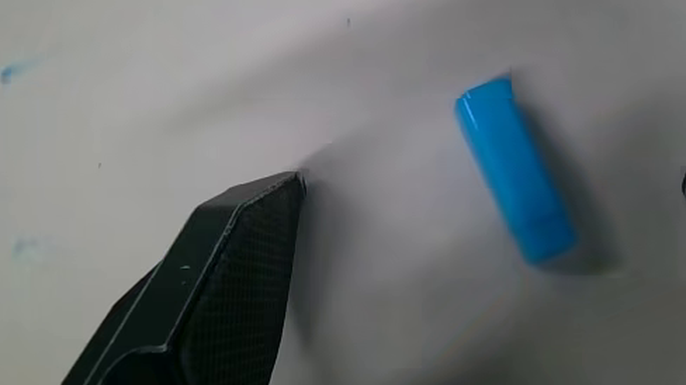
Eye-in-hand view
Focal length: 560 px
The camera sees the bright blue cap at a depth of 9.9 cm.
The span of the bright blue cap from edge to edge is 1.1 cm.
The length of the bright blue cap is about 3.5 cm.
